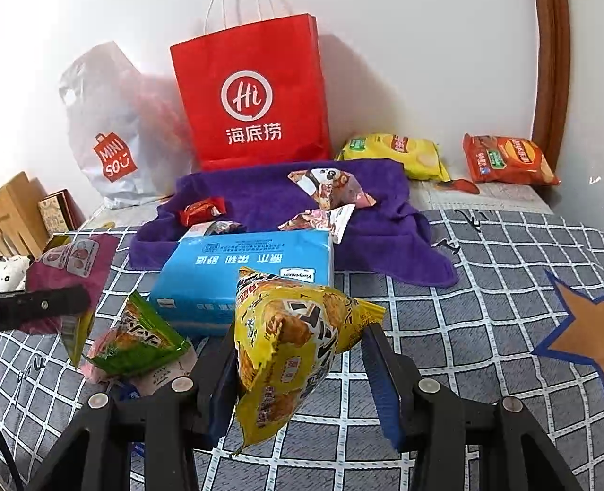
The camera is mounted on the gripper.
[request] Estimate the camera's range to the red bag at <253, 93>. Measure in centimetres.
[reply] 40.3
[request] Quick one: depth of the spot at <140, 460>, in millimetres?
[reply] 150
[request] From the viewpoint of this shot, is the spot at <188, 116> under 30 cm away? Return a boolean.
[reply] false
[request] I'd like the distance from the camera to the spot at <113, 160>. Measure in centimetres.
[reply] 44.7
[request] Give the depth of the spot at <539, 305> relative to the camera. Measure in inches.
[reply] 8.4
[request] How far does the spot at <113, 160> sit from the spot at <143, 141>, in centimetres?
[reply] 8.7
